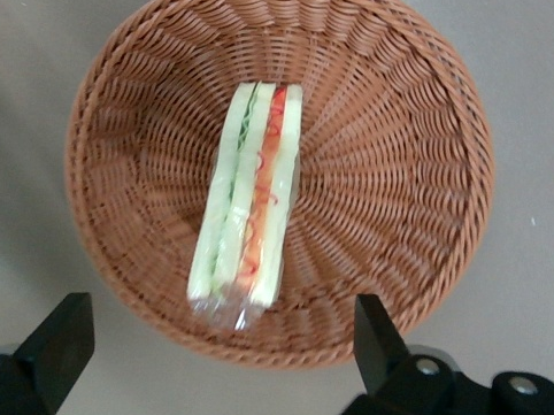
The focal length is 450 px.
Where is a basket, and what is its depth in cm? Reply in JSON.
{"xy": [384, 129], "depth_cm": 32.9}
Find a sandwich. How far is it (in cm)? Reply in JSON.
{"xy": [247, 202], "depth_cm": 26.8}
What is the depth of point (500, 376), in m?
0.100
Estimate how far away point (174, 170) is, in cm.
35.2
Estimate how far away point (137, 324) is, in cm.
40.9
